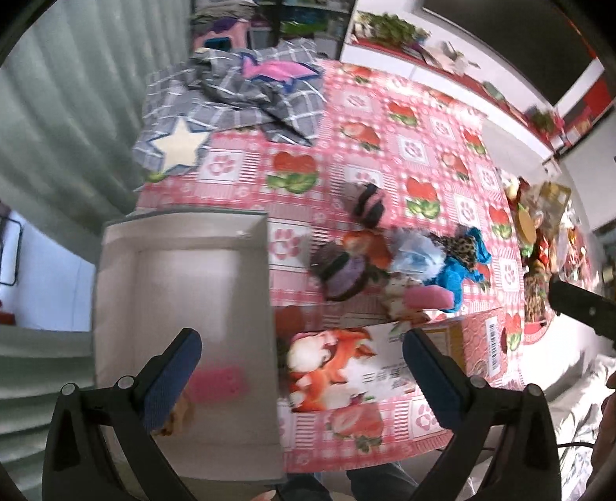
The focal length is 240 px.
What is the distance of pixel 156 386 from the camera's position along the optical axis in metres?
0.061

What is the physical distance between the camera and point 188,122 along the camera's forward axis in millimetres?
331

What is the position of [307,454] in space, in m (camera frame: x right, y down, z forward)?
(0.001, 0.268, 0.234)

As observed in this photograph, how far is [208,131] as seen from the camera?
351mm

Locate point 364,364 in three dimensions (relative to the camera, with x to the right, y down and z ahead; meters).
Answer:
(0.063, 0.123, 0.237)

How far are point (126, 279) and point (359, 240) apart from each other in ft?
1.118

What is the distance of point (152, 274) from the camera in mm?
288

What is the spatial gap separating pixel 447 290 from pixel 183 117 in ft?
1.576

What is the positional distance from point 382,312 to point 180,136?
43.1 centimetres

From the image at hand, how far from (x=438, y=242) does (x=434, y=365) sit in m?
0.283

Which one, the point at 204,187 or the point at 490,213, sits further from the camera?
the point at 490,213

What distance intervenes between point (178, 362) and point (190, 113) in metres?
0.400

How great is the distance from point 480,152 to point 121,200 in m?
1.246

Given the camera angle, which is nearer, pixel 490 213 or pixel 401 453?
pixel 401 453

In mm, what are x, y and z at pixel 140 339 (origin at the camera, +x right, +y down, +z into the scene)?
(-229, 119, 255)

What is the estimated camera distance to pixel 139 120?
73.0 cm

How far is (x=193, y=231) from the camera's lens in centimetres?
27.2

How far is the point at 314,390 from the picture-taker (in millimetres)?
220

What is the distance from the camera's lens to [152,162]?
0.336 m

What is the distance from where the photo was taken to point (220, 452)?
20.7cm

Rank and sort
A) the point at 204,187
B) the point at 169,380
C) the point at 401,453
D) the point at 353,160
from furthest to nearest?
the point at 353,160 > the point at 204,187 > the point at 401,453 > the point at 169,380

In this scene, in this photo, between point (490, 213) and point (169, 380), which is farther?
point (490, 213)

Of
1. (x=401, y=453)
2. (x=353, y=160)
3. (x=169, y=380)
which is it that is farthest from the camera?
(x=353, y=160)
